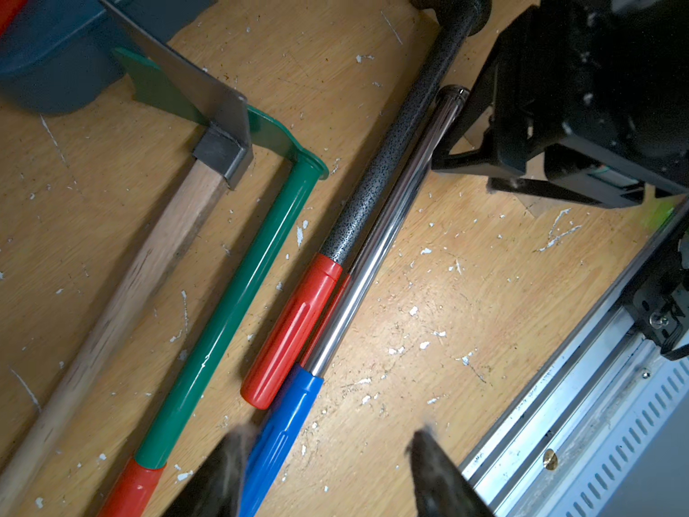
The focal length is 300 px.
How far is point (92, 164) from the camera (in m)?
0.218
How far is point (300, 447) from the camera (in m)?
0.244
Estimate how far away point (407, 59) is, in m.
0.265
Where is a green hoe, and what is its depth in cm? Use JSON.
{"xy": [247, 291], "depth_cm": 21.8}
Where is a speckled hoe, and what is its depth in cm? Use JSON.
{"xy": [384, 160], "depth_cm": 23.2}
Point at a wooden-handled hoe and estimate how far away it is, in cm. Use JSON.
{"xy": [139, 291], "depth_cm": 20.2}
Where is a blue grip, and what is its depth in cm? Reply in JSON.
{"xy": [279, 441], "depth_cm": 21.6}
